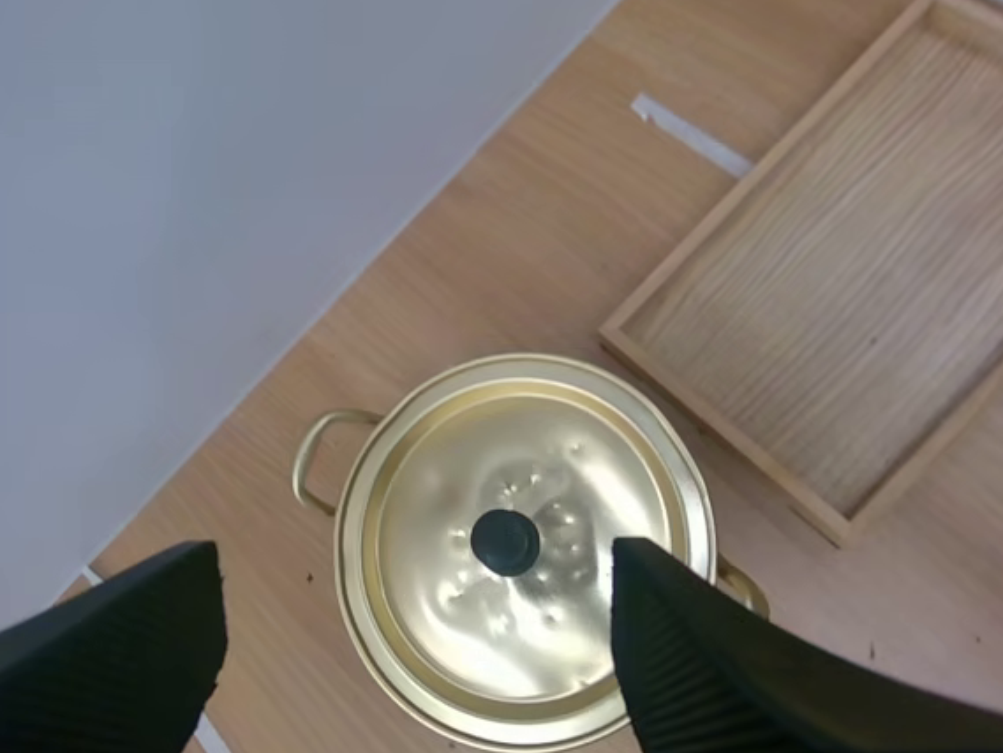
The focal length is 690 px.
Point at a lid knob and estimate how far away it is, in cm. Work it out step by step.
Pixel: (505, 536)
Endpoints: (505, 510), (505, 575)
Span in the image = 575 − 510 = 65 px
Real span ≈ 2.7 cm
Depth = focal length × real span / span in the image = 690 × 2.7 / 65 = 28.7 cm
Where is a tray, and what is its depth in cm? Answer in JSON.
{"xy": [846, 309], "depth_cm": 35.3}
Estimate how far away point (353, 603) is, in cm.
31.6
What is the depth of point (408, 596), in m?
0.313
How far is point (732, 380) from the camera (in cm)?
35.9
